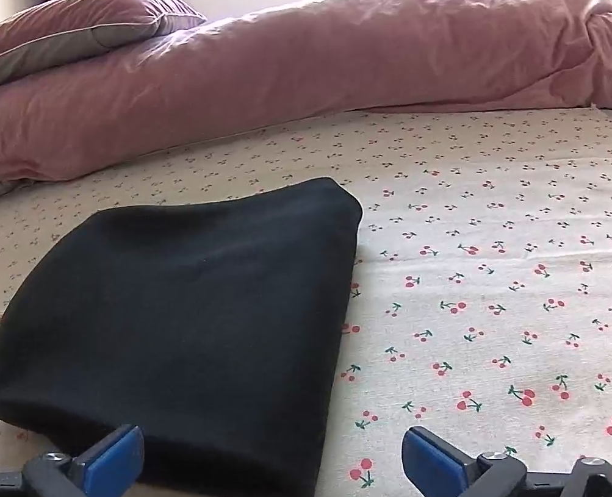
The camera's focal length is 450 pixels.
**Question:** Is pixel x=548, y=274 less than 530 millimeters away from where the picture was taken? Answer in JSON.
**Answer:** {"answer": true}

**Question:** Tell me the distance from the viewpoint to pixel x=462, y=433. (Unit: mm) Answer in JSON.
**Answer:** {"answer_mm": 233}

**Question:** What is the depth value of pixel x=134, y=28? (Unit: mm) Answer in JSON.
**Answer:** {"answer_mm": 654}

**Question:** Is pixel x=487, y=244 nearer the camera than pixel x=587, y=161 is? Answer in JSON.
**Answer:** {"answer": true}

**Question:** Quick check: how far is pixel x=405, y=156 from pixel x=375, y=149? (Unit: mm) Answer in JSON.
**Answer:** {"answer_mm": 45}

